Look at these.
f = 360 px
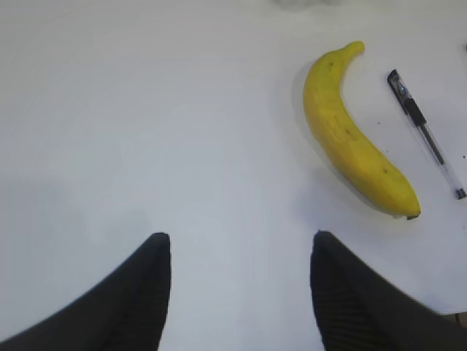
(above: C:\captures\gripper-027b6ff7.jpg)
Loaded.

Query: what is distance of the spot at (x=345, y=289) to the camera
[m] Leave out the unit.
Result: 0.088
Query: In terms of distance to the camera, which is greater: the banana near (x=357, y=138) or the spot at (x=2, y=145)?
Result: spot at (x=2, y=145)
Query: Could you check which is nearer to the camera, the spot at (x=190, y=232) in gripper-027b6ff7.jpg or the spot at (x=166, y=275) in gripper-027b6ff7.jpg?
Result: spot at (x=166, y=275) in gripper-027b6ff7.jpg
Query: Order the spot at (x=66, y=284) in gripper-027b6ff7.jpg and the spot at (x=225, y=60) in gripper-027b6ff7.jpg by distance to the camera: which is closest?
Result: spot at (x=66, y=284) in gripper-027b6ff7.jpg
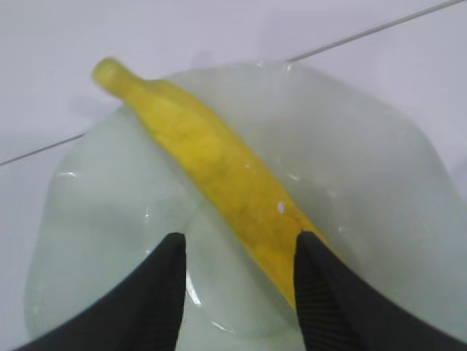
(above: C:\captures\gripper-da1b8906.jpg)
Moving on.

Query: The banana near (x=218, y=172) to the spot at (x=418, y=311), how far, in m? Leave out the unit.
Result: 0.126
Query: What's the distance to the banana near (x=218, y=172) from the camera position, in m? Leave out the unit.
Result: 0.198
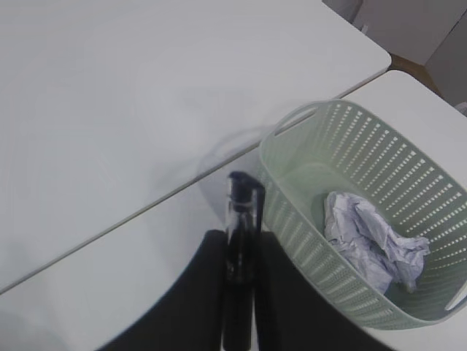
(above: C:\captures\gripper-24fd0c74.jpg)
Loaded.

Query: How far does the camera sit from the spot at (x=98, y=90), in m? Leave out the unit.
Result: 0.463
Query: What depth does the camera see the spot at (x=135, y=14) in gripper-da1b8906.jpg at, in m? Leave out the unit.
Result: 0.300
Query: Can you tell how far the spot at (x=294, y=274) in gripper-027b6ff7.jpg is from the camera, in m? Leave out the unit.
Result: 0.342
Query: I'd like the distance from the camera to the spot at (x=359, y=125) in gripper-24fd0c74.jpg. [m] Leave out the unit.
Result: 0.401
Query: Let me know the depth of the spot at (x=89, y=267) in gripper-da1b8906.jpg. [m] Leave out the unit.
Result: 0.198
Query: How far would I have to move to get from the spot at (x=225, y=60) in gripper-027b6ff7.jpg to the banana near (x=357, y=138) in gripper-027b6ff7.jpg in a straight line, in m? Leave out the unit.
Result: 0.183
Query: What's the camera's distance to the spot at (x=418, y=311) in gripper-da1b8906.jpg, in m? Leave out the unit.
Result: 0.186
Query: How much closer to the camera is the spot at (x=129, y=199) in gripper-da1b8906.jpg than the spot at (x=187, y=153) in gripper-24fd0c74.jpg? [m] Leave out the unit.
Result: 0.209
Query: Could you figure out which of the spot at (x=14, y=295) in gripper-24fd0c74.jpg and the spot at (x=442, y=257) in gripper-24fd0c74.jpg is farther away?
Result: spot at (x=442, y=257) in gripper-24fd0c74.jpg
